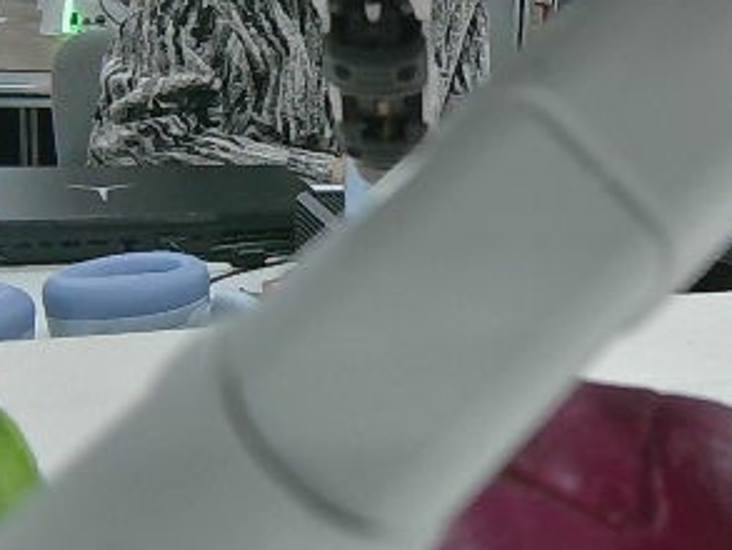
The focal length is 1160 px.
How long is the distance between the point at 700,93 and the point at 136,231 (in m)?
0.875

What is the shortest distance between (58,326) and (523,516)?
1.938 feet

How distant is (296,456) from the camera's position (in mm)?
79

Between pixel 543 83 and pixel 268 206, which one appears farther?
pixel 268 206

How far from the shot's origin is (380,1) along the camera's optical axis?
0.179 metres

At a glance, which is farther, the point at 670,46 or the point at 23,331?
the point at 23,331

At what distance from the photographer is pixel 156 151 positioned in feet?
4.566

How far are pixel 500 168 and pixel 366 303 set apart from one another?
1.3 centimetres

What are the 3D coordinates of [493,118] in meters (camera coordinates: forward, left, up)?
(0.080, -0.009, 0.011)

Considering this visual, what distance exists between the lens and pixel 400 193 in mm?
82

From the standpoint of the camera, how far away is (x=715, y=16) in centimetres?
7.6

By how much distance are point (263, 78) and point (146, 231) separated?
0.529 m

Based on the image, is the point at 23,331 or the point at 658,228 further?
the point at 23,331

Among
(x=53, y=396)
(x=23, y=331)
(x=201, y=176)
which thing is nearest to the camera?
(x=53, y=396)

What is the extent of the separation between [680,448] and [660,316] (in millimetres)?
415

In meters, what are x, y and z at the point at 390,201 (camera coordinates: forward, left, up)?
(0.083, -0.002, 0.005)

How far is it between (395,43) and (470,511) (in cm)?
8.5

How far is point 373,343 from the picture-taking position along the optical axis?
79 millimetres

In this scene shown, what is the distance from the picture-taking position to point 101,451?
0.086 meters

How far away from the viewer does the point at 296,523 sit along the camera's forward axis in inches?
3.13

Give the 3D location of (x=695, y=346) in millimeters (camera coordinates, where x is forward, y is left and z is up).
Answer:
(494, -144, -32)

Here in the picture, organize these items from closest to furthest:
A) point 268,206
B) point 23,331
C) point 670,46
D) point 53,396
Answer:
1. point 670,46
2. point 53,396
3. point 23,331
4. point 268,206

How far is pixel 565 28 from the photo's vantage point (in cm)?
8.1
